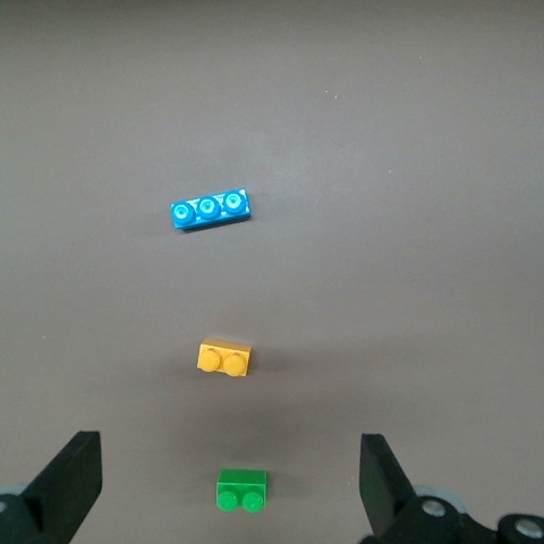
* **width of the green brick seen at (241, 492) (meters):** 0.063
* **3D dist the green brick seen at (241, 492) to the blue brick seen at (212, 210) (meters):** 0.355
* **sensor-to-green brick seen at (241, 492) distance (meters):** 0.551
